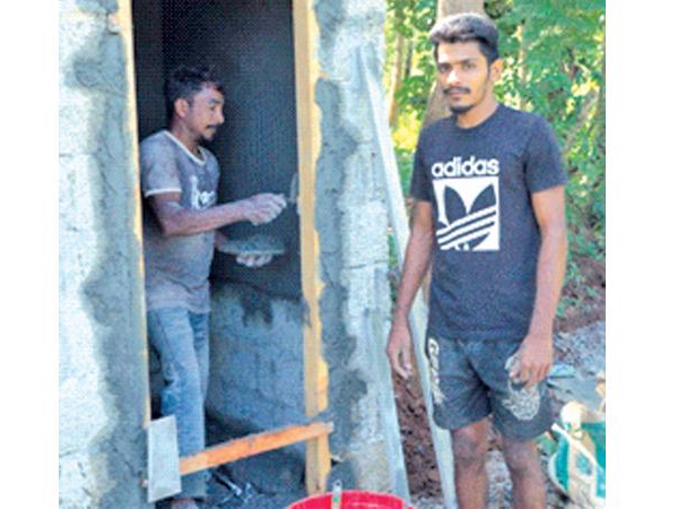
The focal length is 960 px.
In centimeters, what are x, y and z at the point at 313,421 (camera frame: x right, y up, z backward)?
(-11, -71, -409)

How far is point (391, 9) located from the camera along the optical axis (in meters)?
7.57

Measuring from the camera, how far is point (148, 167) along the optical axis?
159 inches

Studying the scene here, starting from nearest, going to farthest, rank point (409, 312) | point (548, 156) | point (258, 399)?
point (548, 156), point (409, 312), point (258, 399)

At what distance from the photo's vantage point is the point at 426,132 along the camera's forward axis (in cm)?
339

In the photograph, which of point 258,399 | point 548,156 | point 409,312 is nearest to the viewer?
point 548,156

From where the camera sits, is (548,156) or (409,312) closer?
(548,156)

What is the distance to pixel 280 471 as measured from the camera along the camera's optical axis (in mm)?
4604

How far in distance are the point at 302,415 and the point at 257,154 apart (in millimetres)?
1330

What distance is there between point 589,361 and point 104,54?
4666mm

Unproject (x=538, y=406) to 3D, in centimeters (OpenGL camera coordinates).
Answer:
(68, -52, -329)

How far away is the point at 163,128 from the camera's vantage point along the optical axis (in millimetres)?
5528

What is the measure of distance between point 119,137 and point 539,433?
1.81m

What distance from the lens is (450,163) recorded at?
3.29 metres

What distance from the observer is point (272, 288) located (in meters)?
4.70

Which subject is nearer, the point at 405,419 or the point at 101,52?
the point at 101,52

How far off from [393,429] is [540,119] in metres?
1.62

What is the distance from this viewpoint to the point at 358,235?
411cm

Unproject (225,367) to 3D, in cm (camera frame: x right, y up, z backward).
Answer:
(-60, -59, -504)

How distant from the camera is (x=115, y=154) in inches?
134

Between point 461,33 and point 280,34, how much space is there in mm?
1526

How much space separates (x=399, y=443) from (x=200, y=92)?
1800mm

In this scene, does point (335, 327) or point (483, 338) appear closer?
point (483, 338)
